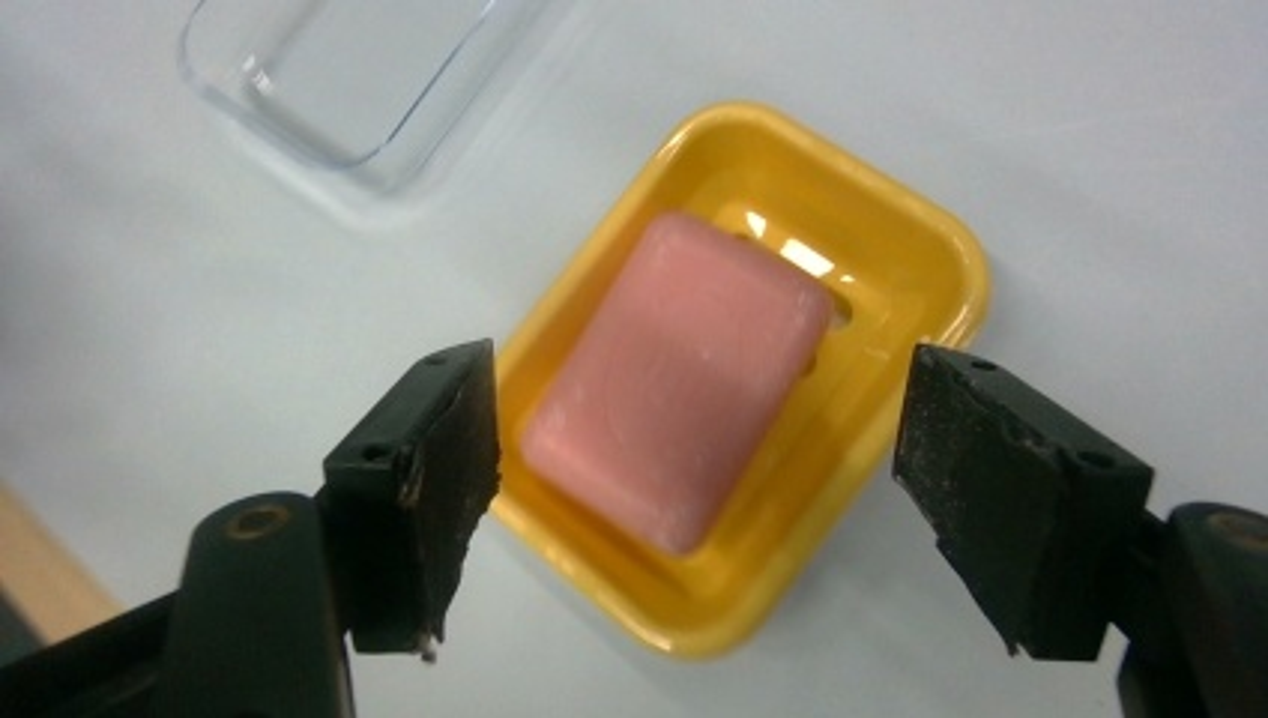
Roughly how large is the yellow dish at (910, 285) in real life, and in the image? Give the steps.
Real size ≈ 12.8 cm
Opposite edges: (563, 578), (868, 167)
Apparent size = √((868 − 563)² + (578 − 167)²) = 512 px
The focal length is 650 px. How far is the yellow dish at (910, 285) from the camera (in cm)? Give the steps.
Distance from the camera = focal length × real size / apparent size = 650 × 12.8 / 512 = 16.2 cm
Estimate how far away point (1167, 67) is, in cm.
19.2
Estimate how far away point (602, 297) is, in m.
0.180
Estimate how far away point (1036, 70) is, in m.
0.199
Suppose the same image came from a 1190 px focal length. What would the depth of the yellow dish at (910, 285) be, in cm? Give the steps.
Distance from the camera = focal length × real size / apparent size = 1190 × 12.8 / 512 = 29.8 cm
